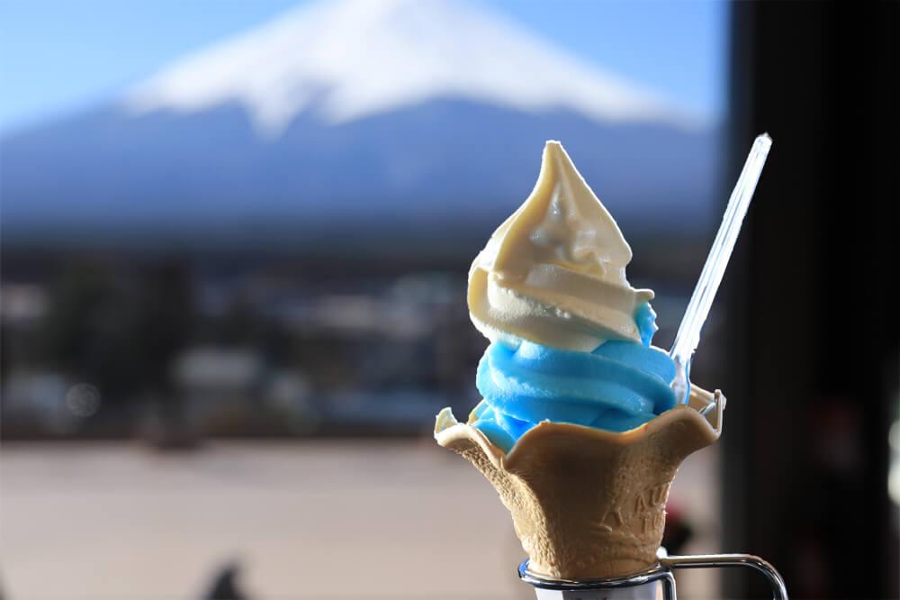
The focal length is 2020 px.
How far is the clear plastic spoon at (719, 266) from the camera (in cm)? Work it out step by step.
Edges: (765, 133), (677, 400)
Physical span across the line of sight ~ 8.1 cm
Apparent span = sqrt((765 - 677)**2 + (400 - 133)**2) = 281 px
Depth = focal length * physical span / apparent span = 2020 * 8.1 / 281 = 58.2 cm
